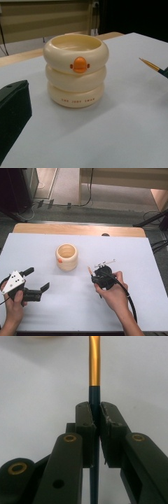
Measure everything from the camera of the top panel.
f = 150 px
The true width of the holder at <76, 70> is 0.096 metres.
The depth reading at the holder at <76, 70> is 0.204 metres.
